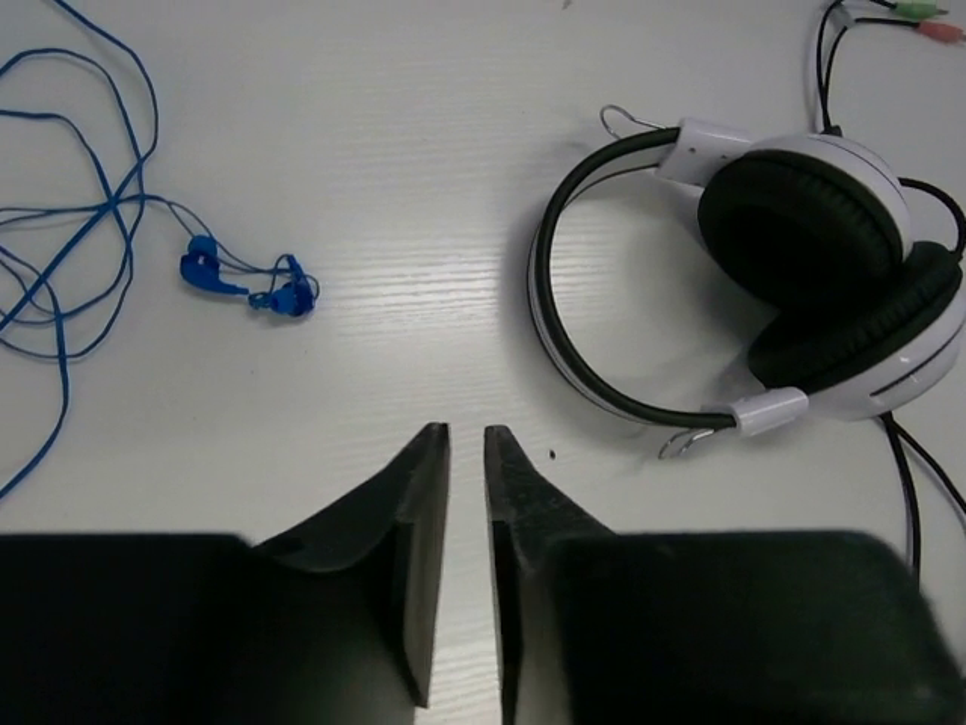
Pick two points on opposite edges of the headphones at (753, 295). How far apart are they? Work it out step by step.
Actual span ≈ 14.5 cm
Edges: (722, 127), (778, 426)
Span in the image = √((778 - 722)² + (426 - 127)²) = 304 px
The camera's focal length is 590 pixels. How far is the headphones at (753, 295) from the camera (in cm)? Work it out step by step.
Depth = focal length · actual span / span in the image = 590 · 14.5 / 304 = 28.1 cm
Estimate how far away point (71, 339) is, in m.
0.251
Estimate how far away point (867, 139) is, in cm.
38.4
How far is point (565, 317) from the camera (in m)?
0.314
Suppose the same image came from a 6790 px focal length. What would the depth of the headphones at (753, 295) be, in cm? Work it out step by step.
Depth = focal length · actual span / span in the image = 6790 · 14.5 / 304 = 323.9 cm
